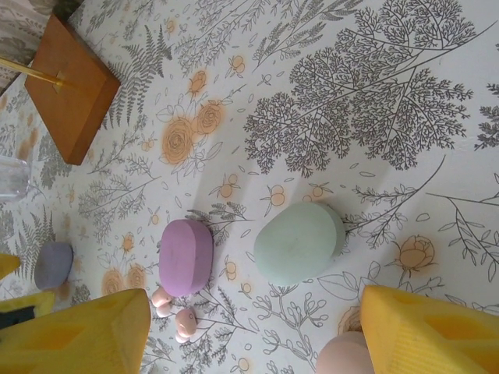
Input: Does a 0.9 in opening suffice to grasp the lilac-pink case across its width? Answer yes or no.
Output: No
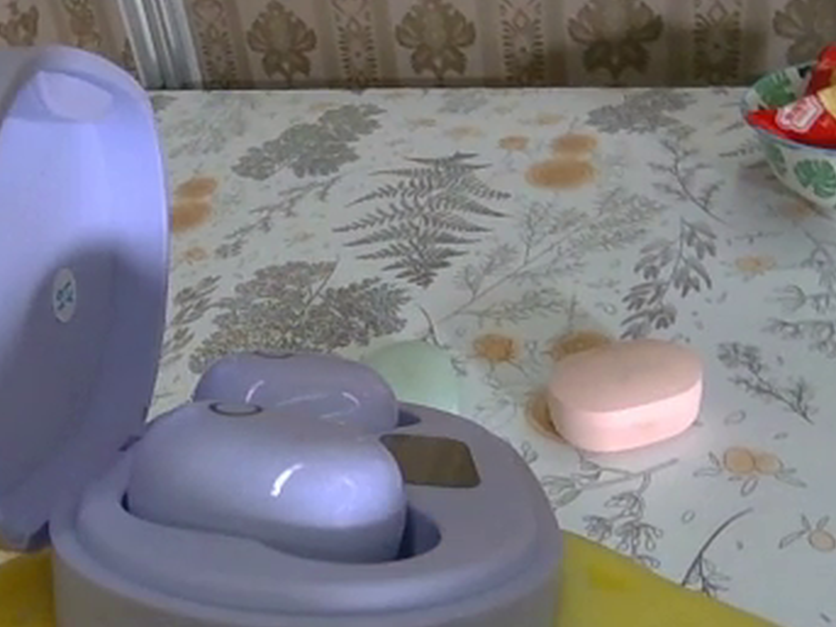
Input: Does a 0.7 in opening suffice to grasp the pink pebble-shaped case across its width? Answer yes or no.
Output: No
